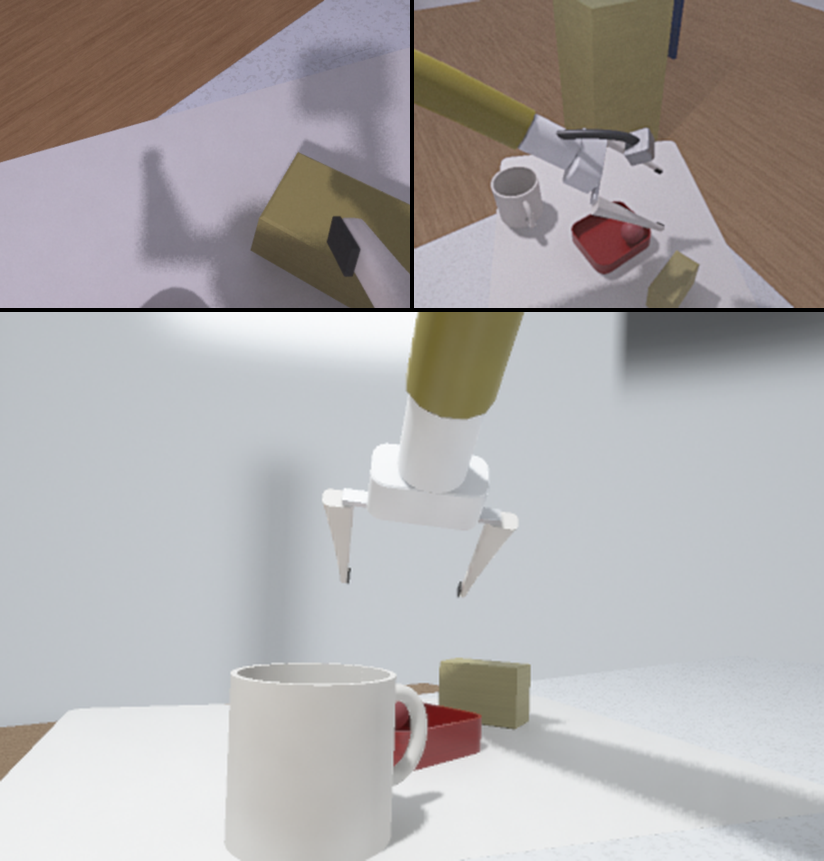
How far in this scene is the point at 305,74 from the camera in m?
0.312

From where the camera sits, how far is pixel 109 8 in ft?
5.414

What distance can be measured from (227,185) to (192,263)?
0.192 ft

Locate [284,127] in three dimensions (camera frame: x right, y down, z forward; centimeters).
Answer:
(5.7, -1.8, 28.8)

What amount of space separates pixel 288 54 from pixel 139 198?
169mm

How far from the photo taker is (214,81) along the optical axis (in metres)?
0.312

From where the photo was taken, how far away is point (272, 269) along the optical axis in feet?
0.779

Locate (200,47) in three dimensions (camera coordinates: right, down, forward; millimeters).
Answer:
(-19, -408, 1521)

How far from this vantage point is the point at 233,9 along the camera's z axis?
161.6 centimetres

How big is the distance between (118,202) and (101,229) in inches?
0.86

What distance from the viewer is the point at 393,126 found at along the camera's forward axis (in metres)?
0.285

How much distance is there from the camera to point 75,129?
1353 mm

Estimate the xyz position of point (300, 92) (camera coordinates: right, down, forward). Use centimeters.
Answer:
(7.2, -4.6, 30.3)

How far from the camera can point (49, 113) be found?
1.390 m

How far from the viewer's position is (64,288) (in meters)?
0.234
